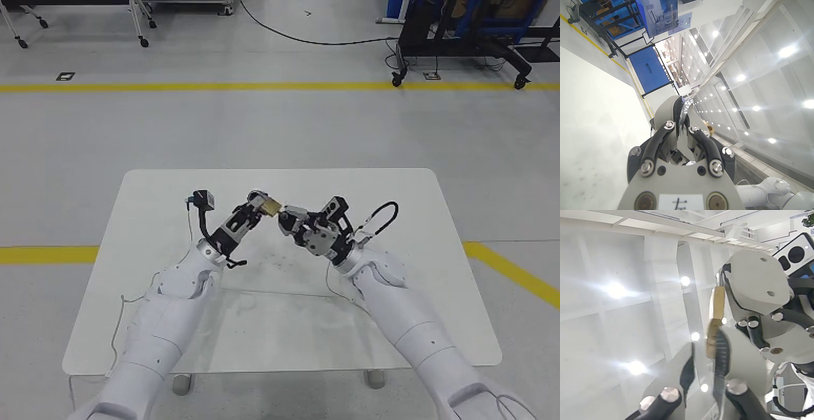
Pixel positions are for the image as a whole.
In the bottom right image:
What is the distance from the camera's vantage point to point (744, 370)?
0.323ft

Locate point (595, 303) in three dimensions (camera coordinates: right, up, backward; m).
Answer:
(-1.335, 0.184, -2.947)

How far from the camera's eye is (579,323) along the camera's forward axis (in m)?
2.75

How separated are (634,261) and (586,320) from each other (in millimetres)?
1378

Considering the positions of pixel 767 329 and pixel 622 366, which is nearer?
pixel 767 329

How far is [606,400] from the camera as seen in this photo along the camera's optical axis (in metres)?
2.96

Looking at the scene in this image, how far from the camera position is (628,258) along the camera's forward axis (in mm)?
3525

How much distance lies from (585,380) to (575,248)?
184.8 centimetres

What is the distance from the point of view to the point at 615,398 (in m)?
3.08

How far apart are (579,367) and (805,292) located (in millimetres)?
3075

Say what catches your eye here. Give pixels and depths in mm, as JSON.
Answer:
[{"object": "small brass key", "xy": [711, 340], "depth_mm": 132}]

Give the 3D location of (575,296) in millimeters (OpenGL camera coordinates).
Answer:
(-1523, 257, -2743)

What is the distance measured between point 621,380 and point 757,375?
11.222ft

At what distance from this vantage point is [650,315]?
3.80 meters

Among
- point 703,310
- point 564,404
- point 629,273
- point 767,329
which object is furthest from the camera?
point 703,310

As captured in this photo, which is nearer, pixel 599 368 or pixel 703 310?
pixel 599 368

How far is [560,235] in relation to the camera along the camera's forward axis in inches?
105.46

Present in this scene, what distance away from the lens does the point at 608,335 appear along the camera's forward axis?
304.4 cm
